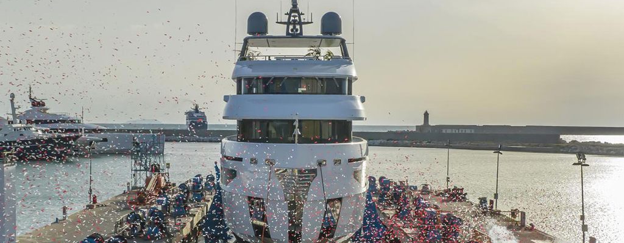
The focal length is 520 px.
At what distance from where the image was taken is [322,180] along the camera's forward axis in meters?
21.1

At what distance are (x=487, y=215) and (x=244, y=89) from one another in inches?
876

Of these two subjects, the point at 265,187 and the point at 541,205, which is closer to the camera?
the point at 265,187

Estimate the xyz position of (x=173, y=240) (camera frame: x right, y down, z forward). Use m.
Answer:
(-8.17, 7.01, 30.17)

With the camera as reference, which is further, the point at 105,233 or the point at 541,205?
the point at 541,205

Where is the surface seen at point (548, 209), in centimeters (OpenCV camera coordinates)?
(2235, 836, 4998)

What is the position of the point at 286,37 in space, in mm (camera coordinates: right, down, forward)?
(-1359, -4456, 27849)

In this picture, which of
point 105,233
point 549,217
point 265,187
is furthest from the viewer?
point 549,217

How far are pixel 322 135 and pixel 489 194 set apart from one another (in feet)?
145

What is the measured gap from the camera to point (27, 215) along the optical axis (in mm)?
41881

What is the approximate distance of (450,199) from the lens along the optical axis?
4623 cm

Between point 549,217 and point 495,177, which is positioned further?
point 495,177

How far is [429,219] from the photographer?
33.1 meters

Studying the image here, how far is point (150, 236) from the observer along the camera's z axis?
28838 mm

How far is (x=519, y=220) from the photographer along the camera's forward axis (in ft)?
128

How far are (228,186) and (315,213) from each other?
4539 millimetres

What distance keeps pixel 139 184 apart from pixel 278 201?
157ft

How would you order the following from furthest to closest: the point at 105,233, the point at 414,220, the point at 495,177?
the point at 495,177 → the point at 414,220 → the point at 105,233

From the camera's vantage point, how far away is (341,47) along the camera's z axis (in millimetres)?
27453

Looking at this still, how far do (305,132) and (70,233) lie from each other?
16646 millimetres

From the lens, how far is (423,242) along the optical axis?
29.5 metres

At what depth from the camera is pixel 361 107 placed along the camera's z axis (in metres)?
23.6

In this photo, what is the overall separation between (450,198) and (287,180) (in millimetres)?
28762
